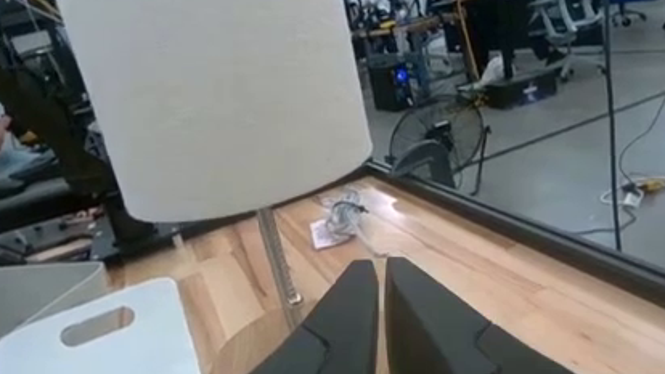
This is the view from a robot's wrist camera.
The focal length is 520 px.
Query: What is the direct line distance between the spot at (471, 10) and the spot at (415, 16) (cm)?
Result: 63.2 centimetres
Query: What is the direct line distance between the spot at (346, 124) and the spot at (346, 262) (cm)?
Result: 30.8 centimetres
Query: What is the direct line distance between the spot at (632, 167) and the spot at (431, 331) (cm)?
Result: 325.1 centimetres
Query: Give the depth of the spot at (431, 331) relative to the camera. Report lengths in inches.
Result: 2.9 inches
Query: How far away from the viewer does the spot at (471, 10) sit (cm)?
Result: 495.8 centimetres
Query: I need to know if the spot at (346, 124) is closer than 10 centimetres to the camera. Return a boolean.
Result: false
